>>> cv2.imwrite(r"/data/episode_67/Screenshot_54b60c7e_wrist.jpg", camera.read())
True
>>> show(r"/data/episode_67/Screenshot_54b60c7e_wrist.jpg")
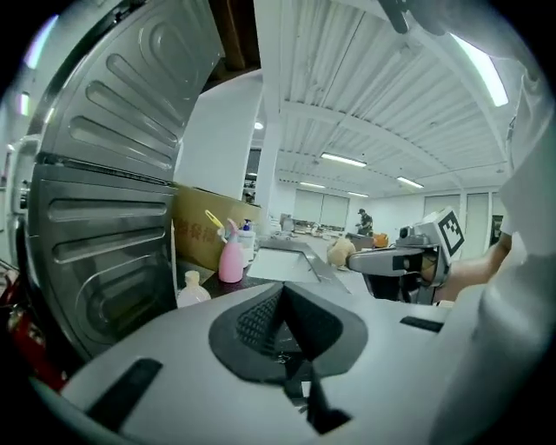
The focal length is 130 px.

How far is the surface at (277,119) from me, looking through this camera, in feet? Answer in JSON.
{"value_ft": 6.2}
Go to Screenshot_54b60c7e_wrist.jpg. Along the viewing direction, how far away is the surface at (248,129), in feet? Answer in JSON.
{"value_ft": 4.0}
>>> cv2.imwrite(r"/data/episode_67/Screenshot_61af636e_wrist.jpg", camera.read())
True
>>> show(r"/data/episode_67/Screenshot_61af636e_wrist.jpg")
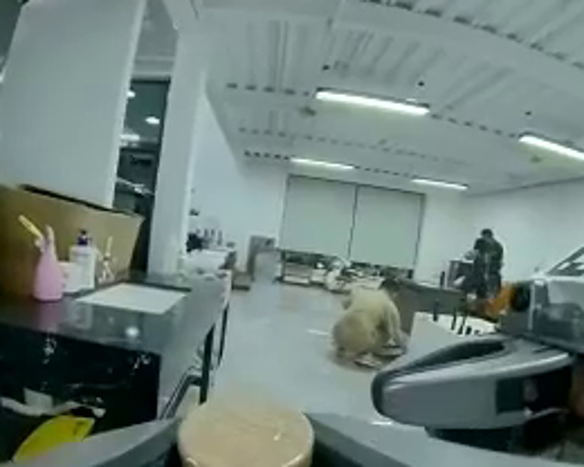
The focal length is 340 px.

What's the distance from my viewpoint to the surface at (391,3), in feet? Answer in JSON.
{"value_ft": 7.6}
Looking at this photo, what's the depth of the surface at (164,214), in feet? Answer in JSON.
{"value_ft": 8.2}
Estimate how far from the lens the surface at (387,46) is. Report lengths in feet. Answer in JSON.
{"value_ft": 9.5}
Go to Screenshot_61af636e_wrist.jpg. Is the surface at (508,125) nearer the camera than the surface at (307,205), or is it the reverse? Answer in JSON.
{"value": "surface at (508,125)"}
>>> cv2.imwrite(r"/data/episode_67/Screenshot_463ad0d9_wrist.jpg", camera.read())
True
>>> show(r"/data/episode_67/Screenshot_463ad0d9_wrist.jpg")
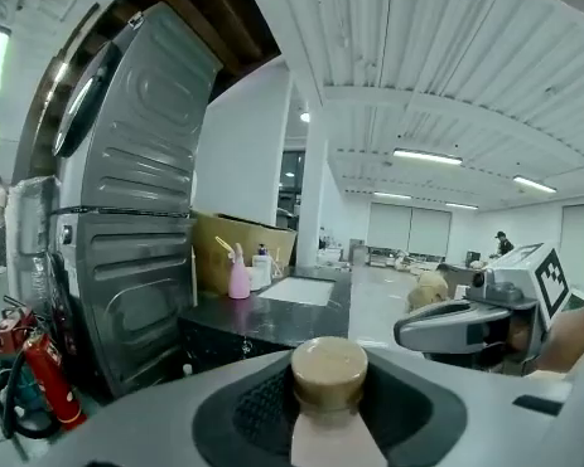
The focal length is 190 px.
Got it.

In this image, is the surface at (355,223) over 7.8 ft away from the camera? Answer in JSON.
{"value": true}
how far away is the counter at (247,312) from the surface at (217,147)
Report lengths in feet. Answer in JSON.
{"value_ft": 5.7}
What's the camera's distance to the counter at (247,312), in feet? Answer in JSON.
{"value_ft": 1.9}
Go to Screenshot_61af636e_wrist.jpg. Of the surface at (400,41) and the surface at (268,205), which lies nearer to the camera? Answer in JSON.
{"value": "surface at (400,41)"}
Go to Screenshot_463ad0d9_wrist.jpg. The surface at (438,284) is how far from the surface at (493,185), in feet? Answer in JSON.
{"value_ft": 10.6}
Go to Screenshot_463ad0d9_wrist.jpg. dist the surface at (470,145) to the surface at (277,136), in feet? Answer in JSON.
{"value_ft": 10.3}
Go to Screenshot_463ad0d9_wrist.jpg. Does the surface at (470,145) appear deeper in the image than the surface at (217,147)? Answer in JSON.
{"value": true}
